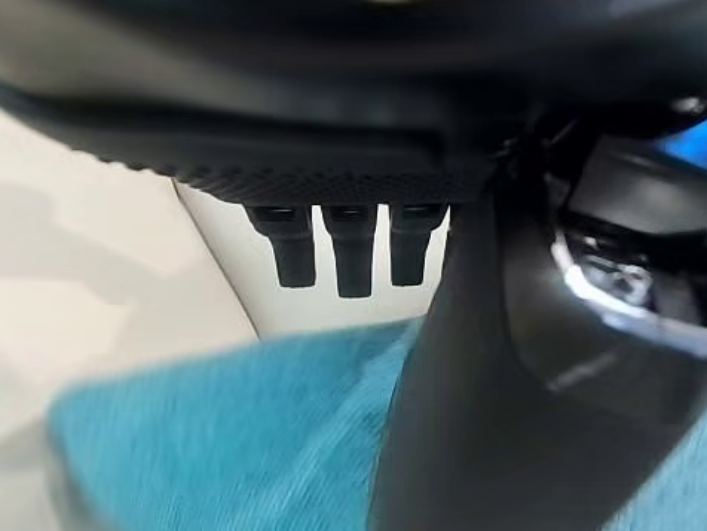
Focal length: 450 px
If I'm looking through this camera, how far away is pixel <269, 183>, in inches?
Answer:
approximately 3 inches
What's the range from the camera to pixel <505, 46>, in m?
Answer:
approximately 0.05 metres
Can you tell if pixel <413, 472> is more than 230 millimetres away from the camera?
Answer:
no
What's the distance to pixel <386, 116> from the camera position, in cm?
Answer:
approximately 6 centimetres
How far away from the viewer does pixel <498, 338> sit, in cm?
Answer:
approximately 7 centimetres
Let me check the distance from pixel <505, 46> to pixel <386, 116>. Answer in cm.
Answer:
approximately 2 centimetres
